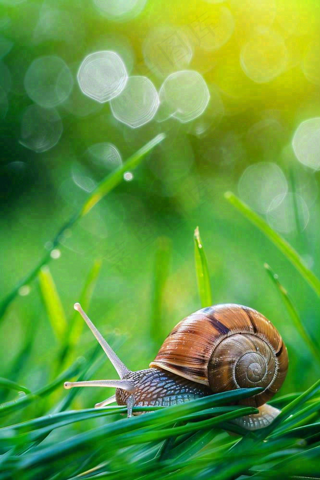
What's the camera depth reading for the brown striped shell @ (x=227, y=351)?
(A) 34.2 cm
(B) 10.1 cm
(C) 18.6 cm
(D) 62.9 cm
C

